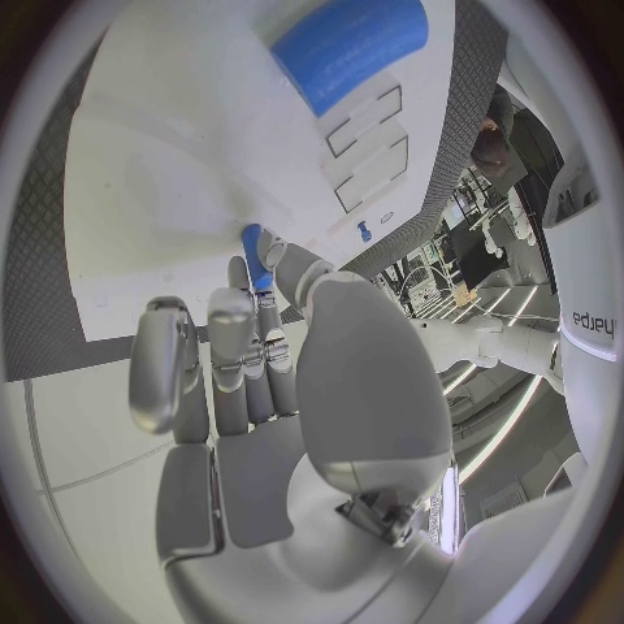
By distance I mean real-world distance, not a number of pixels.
est. distance the spot at column 324, row 130 to the spot at column 334, row 237 - 14 cm
closer one (the spot at column 371, row 245, the spot at column 324, row 130) - The spot at column 324, row 130
nearer the camera, the spot at column 157, row 254 or the spot at column 343, row 226 - The spot at column 157, row 254
depth of the spot at column 371, row 186 - 13 cm
true distance the spot at column 157, row 254 to the spot at column 371, row 245 - 33 cm
